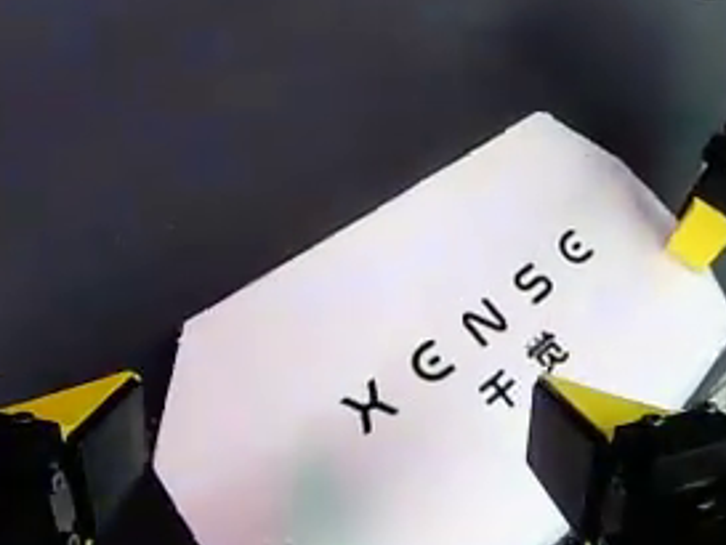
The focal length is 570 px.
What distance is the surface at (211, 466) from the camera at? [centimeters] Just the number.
21.7
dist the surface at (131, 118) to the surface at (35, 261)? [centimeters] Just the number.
8.2
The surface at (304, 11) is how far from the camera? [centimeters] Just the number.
27.5
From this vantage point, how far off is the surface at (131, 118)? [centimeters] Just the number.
24.3
